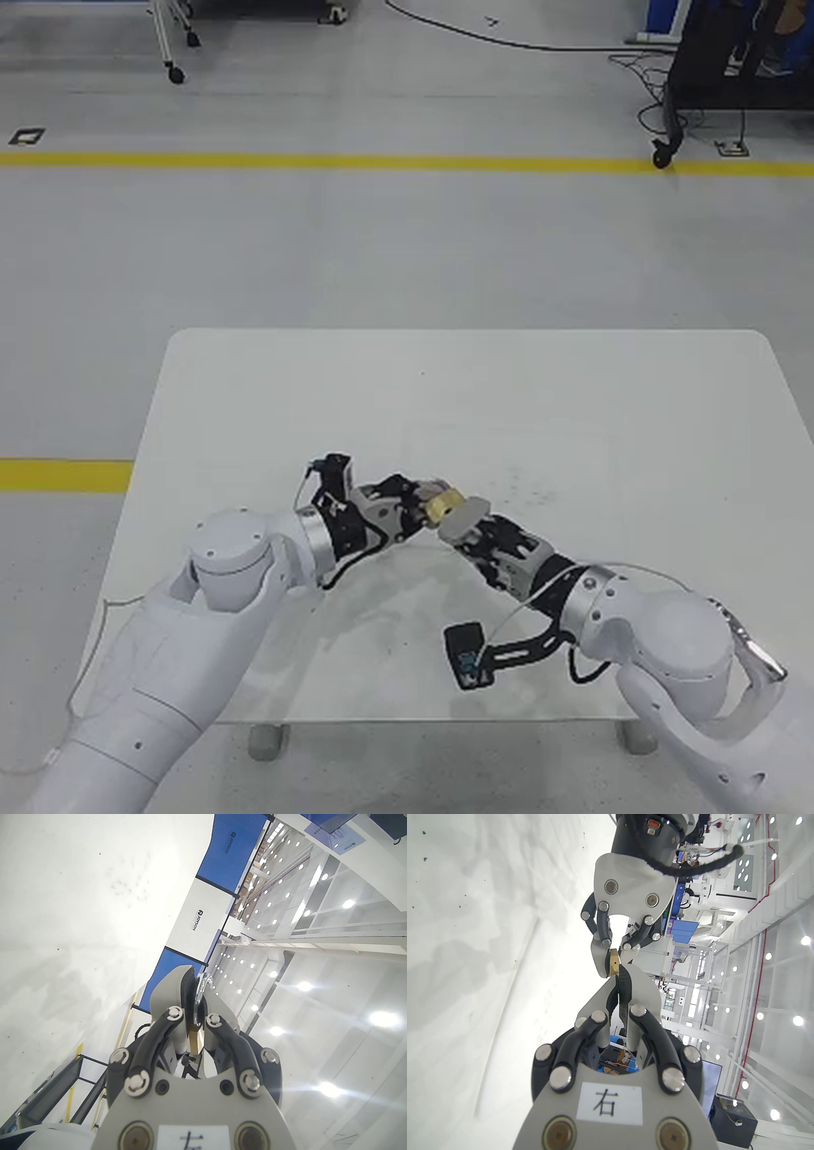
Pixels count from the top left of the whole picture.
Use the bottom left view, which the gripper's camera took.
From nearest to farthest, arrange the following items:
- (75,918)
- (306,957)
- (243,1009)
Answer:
1. (75,918)
2. (306,957)
3. (243,1009)

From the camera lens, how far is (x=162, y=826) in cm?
18.4

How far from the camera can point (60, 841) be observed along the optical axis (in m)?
0.084

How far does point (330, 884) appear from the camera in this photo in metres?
6.170

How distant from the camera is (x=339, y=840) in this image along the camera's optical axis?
7.209 feet

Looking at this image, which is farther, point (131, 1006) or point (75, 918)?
point (131, 1006)

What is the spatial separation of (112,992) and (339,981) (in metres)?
8.175

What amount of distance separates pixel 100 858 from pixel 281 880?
11234 mm

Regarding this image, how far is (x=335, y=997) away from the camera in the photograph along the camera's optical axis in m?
5.945

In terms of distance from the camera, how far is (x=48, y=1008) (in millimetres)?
150

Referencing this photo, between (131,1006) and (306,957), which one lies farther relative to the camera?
(306,957)

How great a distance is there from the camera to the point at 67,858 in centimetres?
9.5

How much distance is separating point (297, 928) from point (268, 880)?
4387 mm

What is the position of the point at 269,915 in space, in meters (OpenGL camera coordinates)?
(4.233, 3.901, -8.850)

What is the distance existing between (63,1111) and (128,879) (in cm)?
301.7

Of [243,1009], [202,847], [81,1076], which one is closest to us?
[202,847]

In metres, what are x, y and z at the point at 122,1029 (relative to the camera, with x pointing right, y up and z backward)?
(-1.682, -1.049, -3.333)

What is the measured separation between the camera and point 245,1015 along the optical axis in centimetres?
958.1

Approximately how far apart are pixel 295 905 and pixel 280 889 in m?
2.007

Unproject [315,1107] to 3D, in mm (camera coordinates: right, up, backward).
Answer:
(4775, -5108, -5694)

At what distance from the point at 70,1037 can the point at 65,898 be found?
8.29 inches

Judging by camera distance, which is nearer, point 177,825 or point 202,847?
point 177,825

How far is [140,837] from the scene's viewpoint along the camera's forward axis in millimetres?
155
